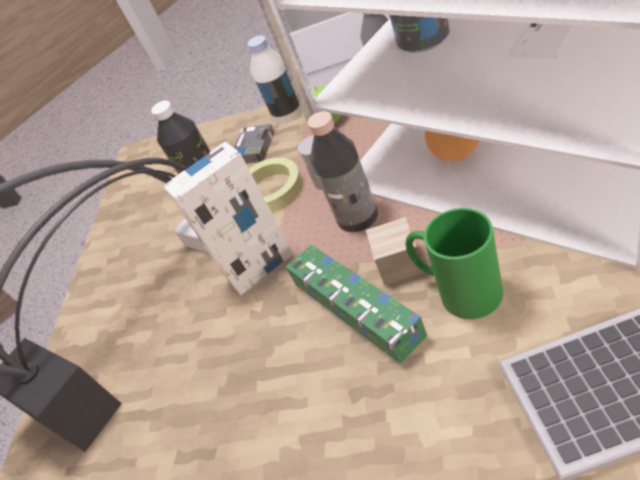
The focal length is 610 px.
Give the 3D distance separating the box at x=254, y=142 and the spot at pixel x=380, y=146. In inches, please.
around 8.9 in
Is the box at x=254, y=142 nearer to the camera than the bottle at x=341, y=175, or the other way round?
the bottle
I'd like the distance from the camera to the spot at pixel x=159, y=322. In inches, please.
around 33.4 in
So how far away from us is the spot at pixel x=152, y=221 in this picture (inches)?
around 39.8 in
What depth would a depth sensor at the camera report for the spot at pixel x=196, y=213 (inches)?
around 28.7 in
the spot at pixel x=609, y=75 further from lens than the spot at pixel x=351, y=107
no
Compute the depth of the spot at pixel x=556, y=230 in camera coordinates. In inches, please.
around 28.9 in
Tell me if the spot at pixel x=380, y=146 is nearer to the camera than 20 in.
no
